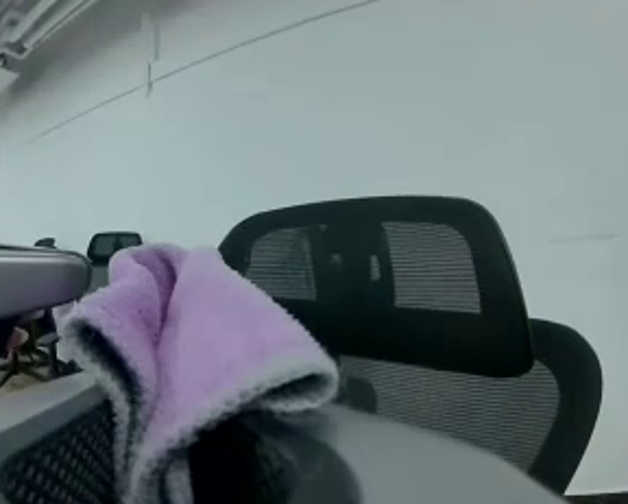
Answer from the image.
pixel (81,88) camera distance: 75.2 inches
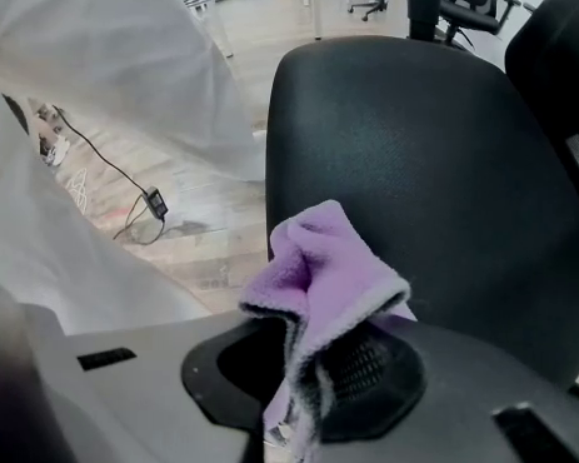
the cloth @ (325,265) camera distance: 3.9 inches
